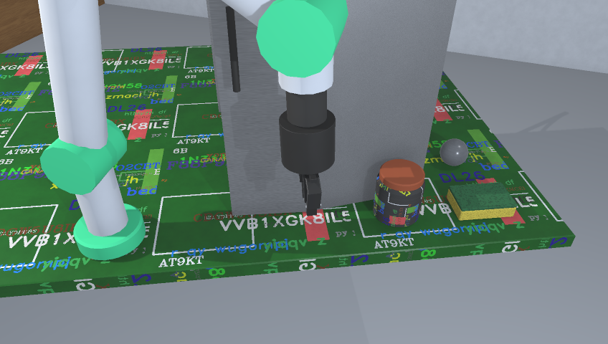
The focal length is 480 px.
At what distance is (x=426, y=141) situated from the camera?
88.0 cm

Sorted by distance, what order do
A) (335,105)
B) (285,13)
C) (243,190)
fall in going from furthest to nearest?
(243,190)
(335,105)
(285,13)

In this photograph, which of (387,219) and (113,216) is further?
(387,219)

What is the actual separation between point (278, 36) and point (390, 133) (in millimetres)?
388

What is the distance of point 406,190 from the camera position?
2.670 feet

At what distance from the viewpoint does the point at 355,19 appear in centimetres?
70.0

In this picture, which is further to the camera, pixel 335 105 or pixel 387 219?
pixel 387 219

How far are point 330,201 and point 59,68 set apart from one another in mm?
497

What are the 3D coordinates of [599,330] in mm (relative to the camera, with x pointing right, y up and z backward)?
(978, -525, -1600)

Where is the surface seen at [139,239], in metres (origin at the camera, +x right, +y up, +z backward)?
(-0.279, -0.114, -0.822)

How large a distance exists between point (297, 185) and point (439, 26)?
1.154 ft

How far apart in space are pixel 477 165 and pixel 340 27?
608 millimetres

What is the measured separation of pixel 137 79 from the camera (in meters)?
1.326

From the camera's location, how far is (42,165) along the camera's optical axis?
702 mm

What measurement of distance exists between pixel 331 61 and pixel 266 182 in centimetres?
34.0

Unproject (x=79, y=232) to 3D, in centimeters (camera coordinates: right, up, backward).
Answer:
(-37.3, -10.1, -80.3)

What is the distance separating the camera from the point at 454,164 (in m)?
0.997

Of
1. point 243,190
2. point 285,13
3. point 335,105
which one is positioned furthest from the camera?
point 243,190

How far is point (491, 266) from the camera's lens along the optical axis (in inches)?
71.56

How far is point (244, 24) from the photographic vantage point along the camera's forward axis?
2.211ft

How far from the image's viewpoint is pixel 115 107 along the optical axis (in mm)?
1203

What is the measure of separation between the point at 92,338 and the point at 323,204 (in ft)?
3.559

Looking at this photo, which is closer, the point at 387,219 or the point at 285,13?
the point at 285,13
